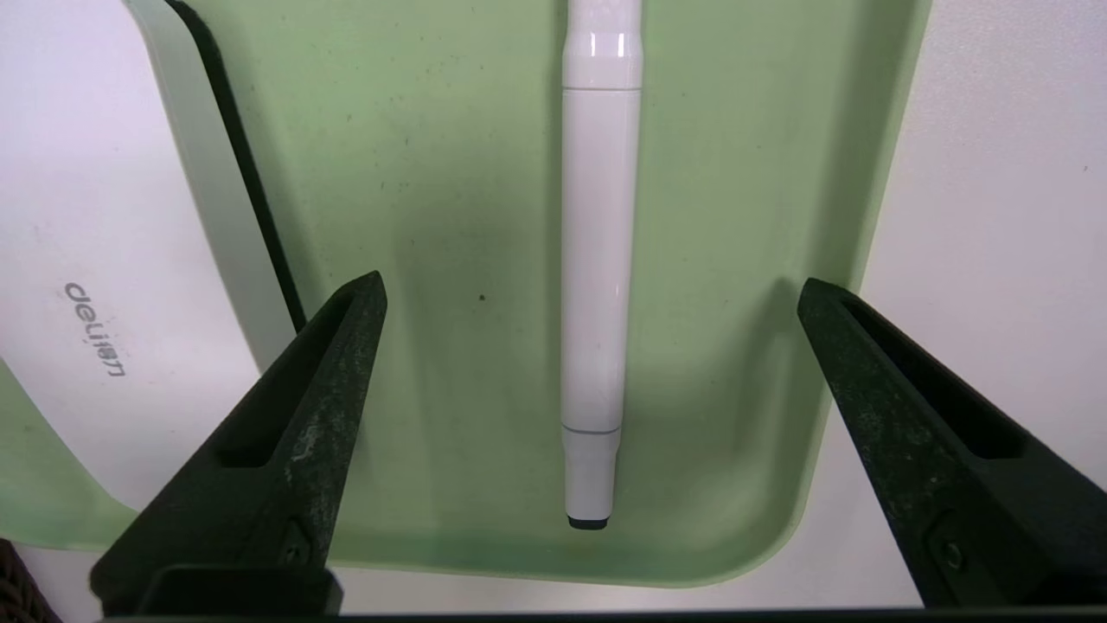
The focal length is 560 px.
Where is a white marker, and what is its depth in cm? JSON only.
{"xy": [601, 70], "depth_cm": 10.6}
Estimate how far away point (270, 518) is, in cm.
6.8
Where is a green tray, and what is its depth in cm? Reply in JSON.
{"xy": [398, 92], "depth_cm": 12.2}
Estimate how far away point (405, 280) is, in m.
0.141
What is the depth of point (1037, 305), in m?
0.130
